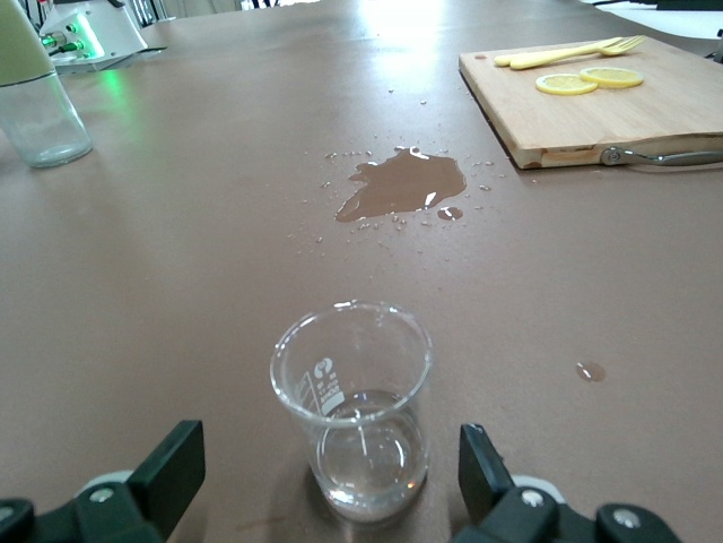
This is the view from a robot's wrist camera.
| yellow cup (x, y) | not found |
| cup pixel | <353, 401> |
